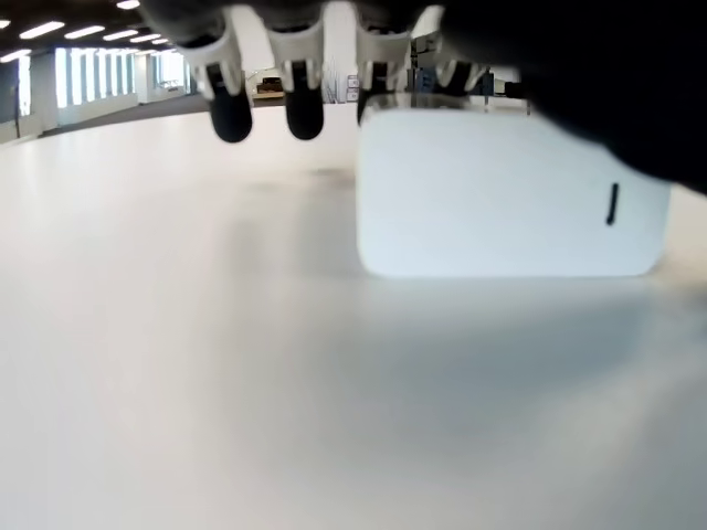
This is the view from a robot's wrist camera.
Find a charger. Give the pixel, then the depth in cm. Answer 'skip' if you can't see it.
508,193, 7.4 cm
Estimate the real-world distance between the point at 541,281 and the point at 513,195. Give it in cm.
1.8
